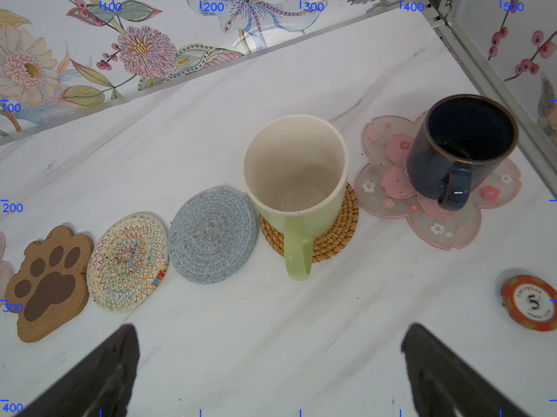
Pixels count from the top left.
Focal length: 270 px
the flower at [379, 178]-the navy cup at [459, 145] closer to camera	the navy cup
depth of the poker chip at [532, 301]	23.3 cm
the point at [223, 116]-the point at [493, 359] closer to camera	the point at [493, 359]
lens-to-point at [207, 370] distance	26.7 cm
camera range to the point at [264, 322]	27.3 cm
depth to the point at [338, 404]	24.1 cm
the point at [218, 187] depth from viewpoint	33.1 cm
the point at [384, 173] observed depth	29.8 cm
